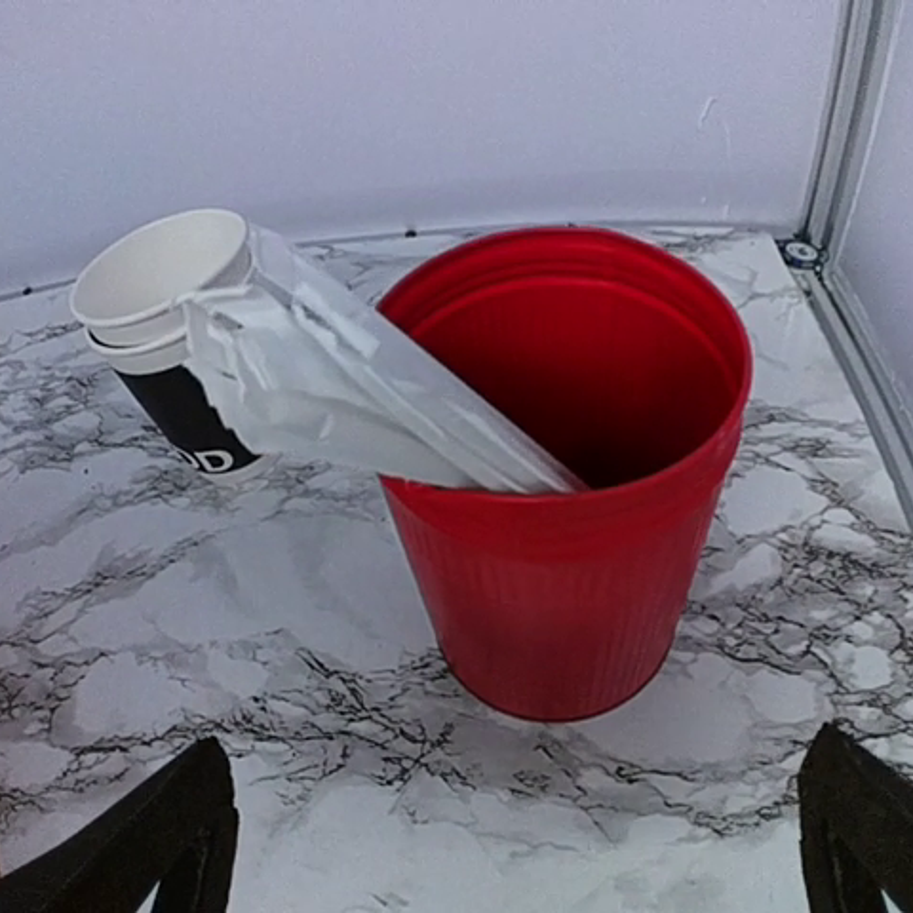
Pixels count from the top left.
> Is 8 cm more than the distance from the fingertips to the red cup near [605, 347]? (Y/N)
N
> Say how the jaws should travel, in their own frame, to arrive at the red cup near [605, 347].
right: 3.2 cm, up: 2.2 cm, forward: 15.4 cm
